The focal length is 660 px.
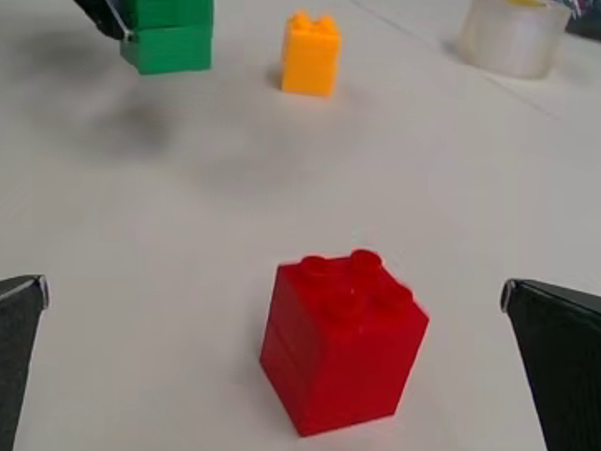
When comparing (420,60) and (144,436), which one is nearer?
(144,436)

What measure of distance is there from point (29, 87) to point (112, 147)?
82 millimetres

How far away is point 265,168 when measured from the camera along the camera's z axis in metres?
0.313

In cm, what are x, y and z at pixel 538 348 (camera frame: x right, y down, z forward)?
(3.3, 1.7, 9.5)

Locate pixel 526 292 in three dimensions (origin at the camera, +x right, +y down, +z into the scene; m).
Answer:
(0.032, 0.010, 0.098)

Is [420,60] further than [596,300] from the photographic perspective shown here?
Yes

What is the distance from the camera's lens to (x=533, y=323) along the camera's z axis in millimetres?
97

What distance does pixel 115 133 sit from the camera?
318 millimetres

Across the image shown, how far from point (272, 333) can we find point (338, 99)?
0.810 feet

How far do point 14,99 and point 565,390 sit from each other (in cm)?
31.9

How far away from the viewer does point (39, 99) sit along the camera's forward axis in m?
0.338

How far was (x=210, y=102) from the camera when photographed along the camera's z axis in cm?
37.0

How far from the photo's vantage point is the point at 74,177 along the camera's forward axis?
27.8 centimetres

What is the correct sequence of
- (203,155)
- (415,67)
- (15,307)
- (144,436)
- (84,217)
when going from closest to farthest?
(15,307), (144,436), (84,217), (203,155), (415,67)

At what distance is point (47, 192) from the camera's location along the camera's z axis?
26.5 cm

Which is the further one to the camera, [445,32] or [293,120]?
[445,32]

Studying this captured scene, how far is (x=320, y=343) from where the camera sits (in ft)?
0.540

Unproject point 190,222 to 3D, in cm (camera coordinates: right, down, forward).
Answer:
(-4.5, -0.1, 26.3)

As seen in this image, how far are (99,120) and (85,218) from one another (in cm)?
9.2

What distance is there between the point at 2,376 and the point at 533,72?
0.498 metres

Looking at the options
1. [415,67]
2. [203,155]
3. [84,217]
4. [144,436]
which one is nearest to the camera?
[144,436]

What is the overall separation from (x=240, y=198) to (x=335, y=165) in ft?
0.208

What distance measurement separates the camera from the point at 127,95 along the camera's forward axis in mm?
360
